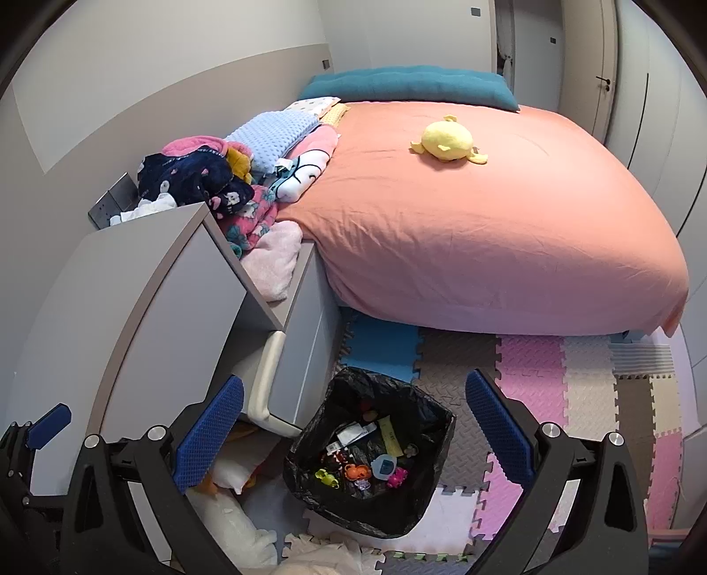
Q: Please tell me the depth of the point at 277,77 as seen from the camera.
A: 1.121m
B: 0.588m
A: A
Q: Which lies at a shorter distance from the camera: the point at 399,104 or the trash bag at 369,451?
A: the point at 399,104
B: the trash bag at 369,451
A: B
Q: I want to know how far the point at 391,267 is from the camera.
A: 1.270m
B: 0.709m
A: B
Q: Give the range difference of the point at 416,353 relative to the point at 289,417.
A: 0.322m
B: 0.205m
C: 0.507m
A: A
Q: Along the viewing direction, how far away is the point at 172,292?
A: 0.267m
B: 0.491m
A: A
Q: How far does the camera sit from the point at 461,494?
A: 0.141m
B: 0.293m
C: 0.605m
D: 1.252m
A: C
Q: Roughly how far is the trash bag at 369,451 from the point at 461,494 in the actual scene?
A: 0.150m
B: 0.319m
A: B
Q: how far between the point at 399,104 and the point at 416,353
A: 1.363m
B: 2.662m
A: A
